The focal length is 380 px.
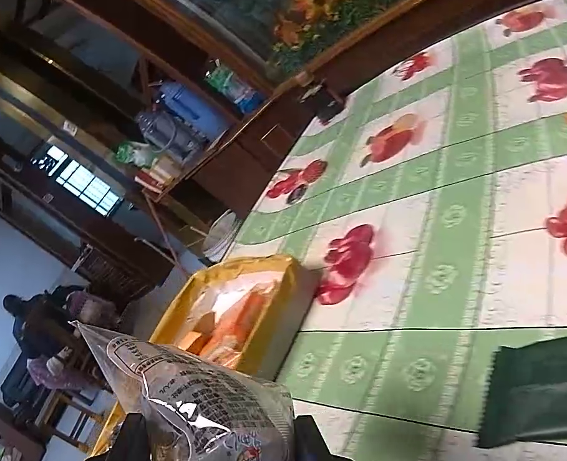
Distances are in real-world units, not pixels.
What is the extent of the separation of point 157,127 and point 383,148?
1.546 m

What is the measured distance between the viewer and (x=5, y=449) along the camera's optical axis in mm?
2948

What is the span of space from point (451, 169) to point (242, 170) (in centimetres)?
144.3

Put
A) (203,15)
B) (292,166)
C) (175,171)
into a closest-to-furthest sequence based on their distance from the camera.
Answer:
(292,166) < (203,15) < (175,171)

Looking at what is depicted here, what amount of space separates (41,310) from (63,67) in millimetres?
1964

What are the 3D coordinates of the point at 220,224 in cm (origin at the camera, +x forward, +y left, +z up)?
(221.6, 36.1, 3.9)

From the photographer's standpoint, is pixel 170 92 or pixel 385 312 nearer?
pixel 385 312

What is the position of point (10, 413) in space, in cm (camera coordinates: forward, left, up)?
(346.4, 335.7, -212.5)

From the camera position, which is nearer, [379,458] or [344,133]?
[379,458]

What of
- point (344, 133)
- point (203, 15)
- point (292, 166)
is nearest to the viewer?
point (344, 133)

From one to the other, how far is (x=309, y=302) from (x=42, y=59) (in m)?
2.512

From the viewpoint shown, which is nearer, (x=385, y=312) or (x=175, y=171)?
(x=385, y=312)

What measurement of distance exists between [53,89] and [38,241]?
3.105 meters

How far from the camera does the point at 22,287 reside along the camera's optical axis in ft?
13.926

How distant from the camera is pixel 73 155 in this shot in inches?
88.29

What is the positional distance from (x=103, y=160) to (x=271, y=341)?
2259 mm

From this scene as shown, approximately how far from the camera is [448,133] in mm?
351

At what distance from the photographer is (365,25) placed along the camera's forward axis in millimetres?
1145

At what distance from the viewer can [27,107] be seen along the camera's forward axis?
1.979 metres

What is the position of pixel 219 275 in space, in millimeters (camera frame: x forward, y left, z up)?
(432, 72, -51)

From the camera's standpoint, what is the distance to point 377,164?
1.361 ft

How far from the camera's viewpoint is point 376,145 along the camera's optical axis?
17.78 inches

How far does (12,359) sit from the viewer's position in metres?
3.878
